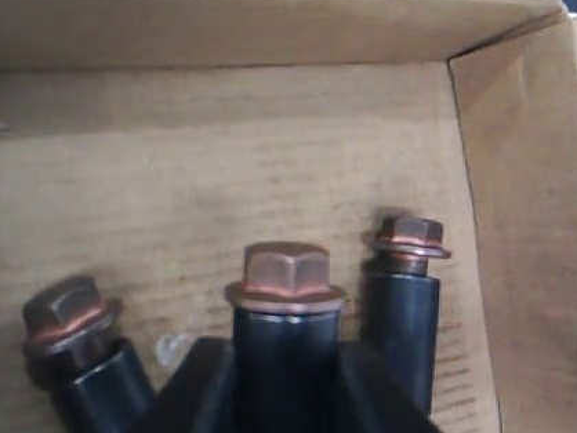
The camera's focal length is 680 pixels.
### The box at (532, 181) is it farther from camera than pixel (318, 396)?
yes

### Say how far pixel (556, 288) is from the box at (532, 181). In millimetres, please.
27 mm or so.

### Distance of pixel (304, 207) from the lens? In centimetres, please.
Pixel (304, 207) sits about 17.5 cm away.

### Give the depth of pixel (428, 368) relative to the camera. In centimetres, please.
It's roughly 17.0 cm from the lens.

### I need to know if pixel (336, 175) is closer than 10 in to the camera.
yes

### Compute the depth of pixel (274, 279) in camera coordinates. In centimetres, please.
About 10.9 cm.

